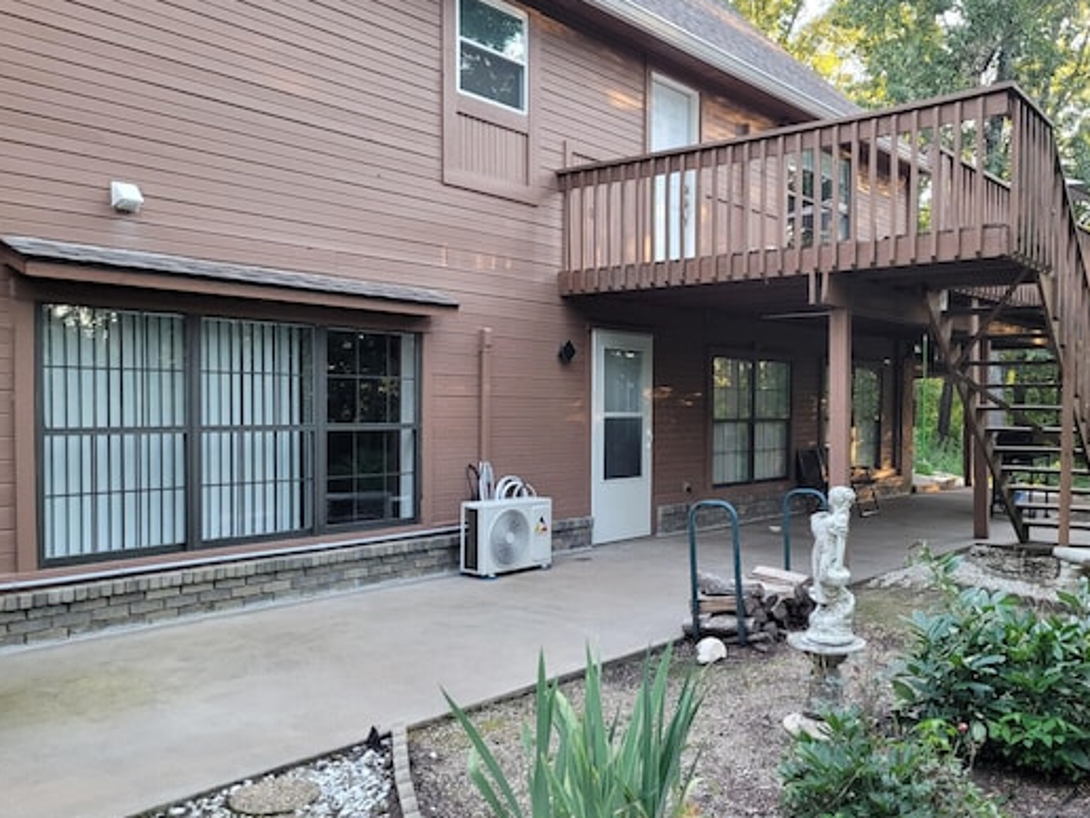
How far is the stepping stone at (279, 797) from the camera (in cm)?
300.0
